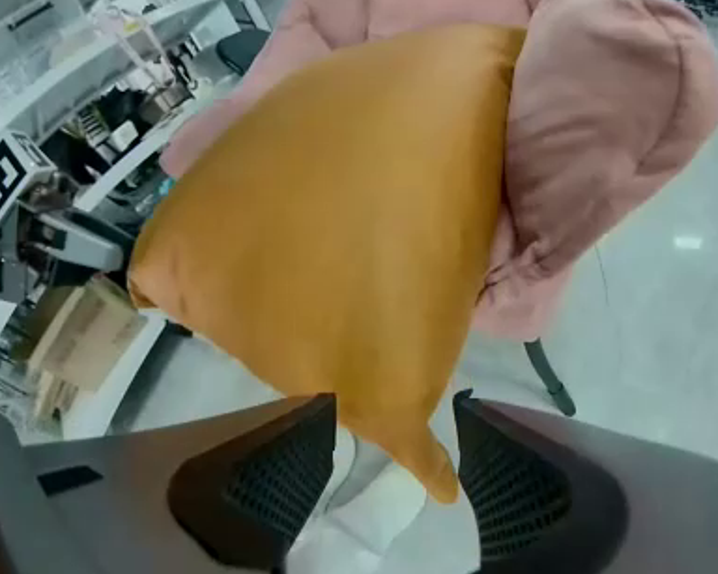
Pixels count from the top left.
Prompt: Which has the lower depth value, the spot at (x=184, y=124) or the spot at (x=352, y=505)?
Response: spot at (x=184, y=124)

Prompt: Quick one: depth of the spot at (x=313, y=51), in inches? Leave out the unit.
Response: 17.6

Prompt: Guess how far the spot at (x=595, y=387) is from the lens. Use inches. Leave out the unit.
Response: 16.6

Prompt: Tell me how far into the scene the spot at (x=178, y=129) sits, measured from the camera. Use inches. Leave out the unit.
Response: 15.0

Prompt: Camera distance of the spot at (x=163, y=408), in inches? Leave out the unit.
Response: 36.6

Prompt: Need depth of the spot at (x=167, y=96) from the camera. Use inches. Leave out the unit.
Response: 37.6

